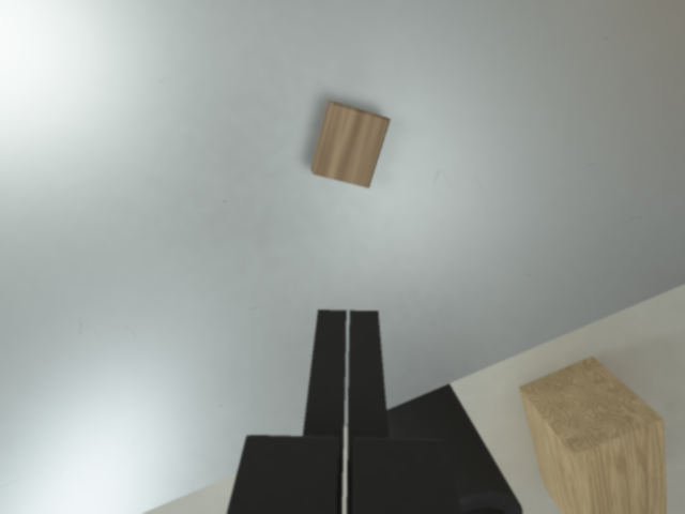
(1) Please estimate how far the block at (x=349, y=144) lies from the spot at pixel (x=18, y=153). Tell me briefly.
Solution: Roughly 15.8 centimetres.
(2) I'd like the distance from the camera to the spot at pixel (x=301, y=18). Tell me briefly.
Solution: About 19.6 centimetres.
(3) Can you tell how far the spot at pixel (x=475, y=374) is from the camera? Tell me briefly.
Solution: It's roughly 158.2 centimetres from the lens.
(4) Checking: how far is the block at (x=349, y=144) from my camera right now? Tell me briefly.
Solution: Close to 20.8 centimetres.
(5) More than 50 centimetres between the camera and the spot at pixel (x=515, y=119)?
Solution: nope
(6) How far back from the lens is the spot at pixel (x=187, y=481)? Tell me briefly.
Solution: 30.1 centimetres or so.
